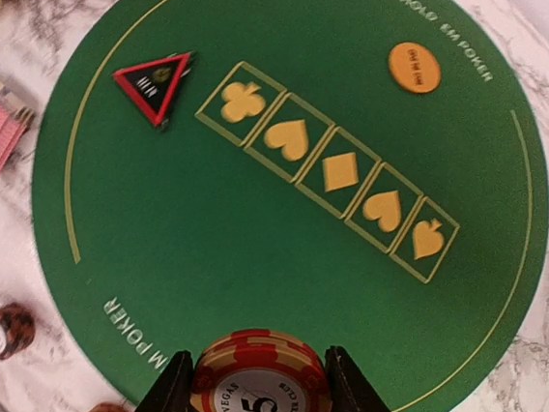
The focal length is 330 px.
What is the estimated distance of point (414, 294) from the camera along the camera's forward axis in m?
0.244

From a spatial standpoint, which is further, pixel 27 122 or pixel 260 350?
pixel 27 122

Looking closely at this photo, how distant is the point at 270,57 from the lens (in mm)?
247

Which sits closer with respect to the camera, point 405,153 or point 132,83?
point 132,83

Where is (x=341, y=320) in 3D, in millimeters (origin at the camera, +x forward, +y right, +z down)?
(237, 51, 86)

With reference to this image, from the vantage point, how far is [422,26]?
265 mm

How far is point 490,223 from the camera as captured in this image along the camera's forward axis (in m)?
0.257

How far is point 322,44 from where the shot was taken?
25.2 centimetres

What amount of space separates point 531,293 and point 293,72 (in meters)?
0.310

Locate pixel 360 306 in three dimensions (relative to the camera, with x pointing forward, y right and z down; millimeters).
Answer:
(239, 65, 75)

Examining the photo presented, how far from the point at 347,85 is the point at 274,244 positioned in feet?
0.451

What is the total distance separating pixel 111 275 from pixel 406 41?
12.43 inches

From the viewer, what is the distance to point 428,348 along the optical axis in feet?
0.797

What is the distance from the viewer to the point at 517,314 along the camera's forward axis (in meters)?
0.255

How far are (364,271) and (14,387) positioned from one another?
1.060ft

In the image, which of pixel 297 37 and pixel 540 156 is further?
pixel 540 156

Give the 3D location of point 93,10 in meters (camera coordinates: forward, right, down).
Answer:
(0.237, -0.165, -0.180)

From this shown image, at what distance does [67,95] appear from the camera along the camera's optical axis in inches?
8.99

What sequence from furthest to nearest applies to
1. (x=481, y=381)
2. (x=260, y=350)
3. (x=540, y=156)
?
(x=540, y=156)
(x=481, y=381)
(x=260, y=350)

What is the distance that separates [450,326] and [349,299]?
0.102 meters

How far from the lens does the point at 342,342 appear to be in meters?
0.236

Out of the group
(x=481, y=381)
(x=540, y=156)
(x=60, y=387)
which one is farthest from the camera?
(x=540, y=156)

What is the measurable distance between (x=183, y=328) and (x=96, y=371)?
0.087 meters
